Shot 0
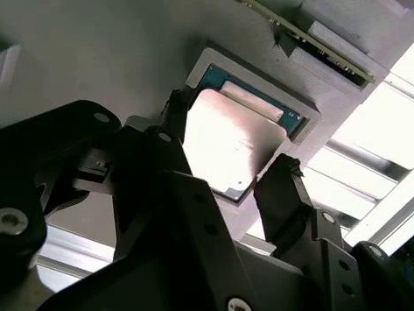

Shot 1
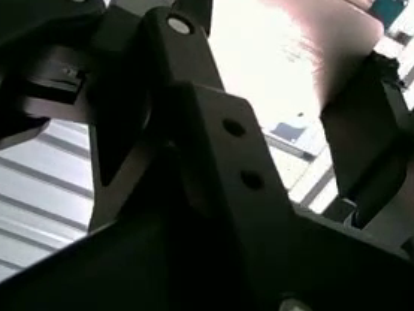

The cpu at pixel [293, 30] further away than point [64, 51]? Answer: Yes
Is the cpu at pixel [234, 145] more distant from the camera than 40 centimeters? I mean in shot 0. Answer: No
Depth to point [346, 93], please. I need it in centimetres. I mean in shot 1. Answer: 14.9 centimeters
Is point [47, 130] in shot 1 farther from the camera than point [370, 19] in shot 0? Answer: Yes
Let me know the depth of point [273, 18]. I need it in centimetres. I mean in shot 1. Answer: 14.0 centimeters
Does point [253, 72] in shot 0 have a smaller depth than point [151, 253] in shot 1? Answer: No
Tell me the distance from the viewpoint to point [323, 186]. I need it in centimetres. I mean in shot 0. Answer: 19.3 centimeters
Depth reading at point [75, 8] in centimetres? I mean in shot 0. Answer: 13.9 centimeters
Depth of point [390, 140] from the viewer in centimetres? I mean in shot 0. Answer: 17.6 centimeters
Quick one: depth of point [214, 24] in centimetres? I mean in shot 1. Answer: 13.9 centimeters
